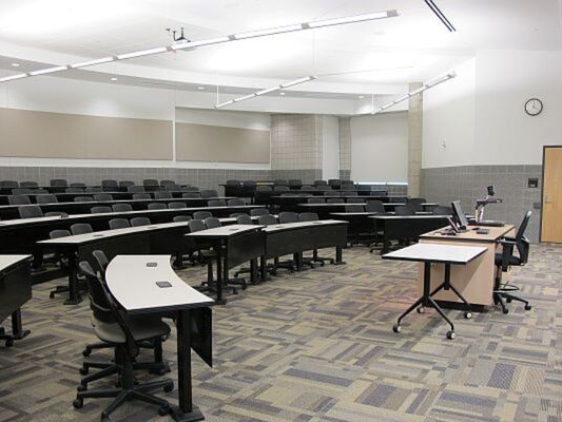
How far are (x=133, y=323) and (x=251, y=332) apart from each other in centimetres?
167

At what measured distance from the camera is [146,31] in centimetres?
967

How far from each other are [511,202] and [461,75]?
10.7 ft

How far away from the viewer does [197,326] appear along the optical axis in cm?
322

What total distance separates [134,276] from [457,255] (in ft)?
9.57

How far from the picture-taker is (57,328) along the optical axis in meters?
4.99

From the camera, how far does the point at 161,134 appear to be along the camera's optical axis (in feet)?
49.8

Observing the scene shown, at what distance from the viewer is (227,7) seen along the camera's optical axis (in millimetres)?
8626

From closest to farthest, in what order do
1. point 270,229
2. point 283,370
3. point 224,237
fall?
1. point 283,370
2. point 224,237
3. point 270,229

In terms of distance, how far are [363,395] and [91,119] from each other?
12.5 m

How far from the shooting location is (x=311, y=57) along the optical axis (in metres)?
12.0

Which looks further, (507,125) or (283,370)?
(507,125)

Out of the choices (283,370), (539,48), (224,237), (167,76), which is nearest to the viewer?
(283,370)

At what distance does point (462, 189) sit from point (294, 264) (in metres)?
5.83

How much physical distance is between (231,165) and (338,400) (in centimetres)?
1432

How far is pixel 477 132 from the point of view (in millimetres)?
11324

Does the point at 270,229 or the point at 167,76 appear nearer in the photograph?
the point at 270,229

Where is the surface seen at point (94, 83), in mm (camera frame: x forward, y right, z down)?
(13872, -5151, -3507)

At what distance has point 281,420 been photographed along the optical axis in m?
3.11

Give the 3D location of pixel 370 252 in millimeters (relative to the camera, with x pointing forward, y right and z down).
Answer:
(9881, 1762, 819)

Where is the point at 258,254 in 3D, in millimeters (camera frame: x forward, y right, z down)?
(6926, -305, 603)

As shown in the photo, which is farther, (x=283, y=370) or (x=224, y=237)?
(x=224, y=237)

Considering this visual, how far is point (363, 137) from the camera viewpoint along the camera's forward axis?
57.9 ft
